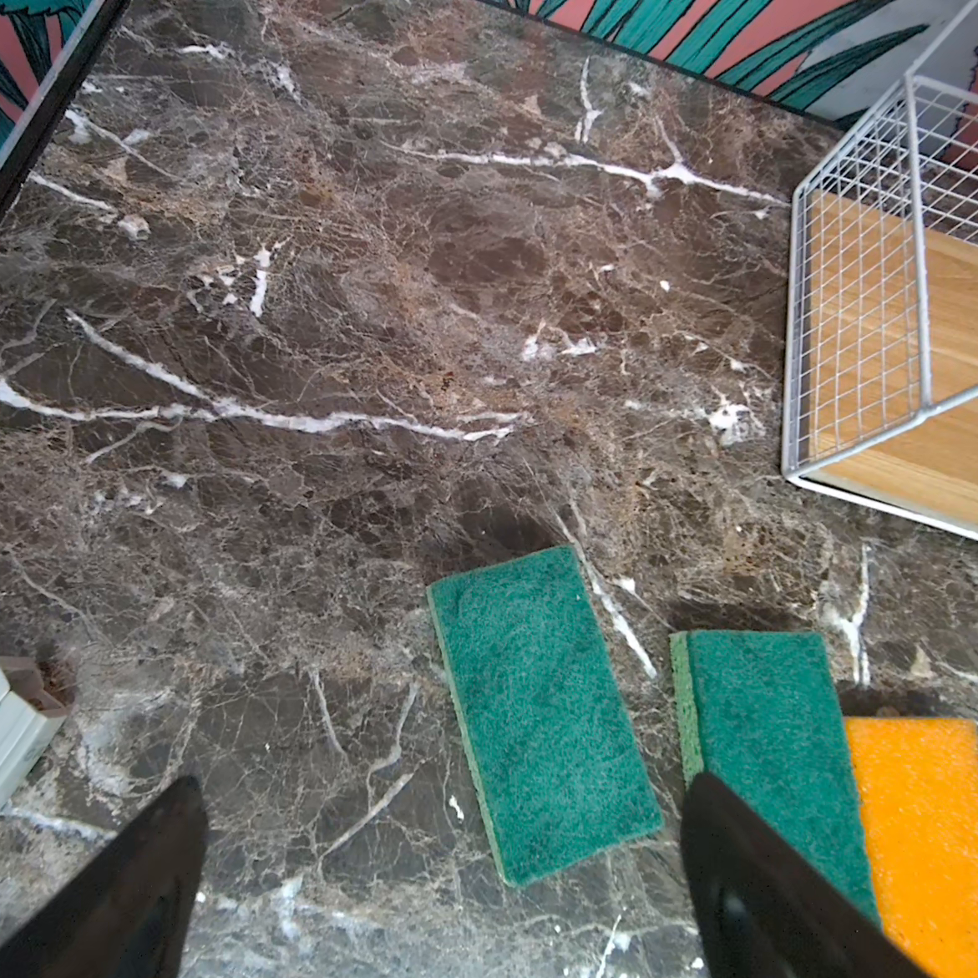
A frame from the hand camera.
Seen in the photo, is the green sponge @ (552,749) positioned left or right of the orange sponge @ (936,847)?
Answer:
Left.
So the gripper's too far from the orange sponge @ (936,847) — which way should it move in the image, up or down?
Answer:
Down.
